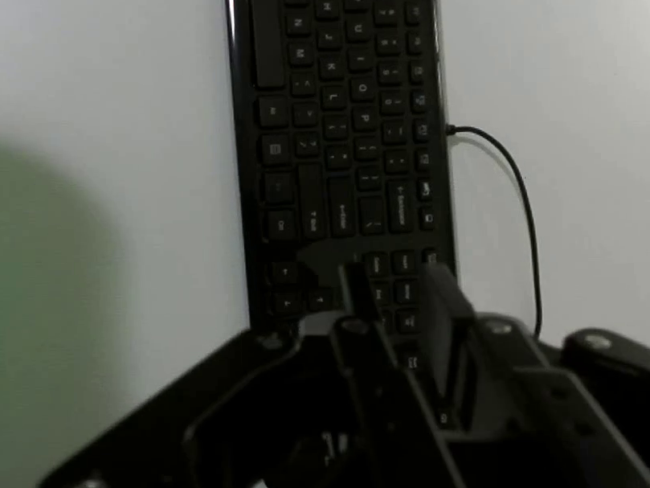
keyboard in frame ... yes
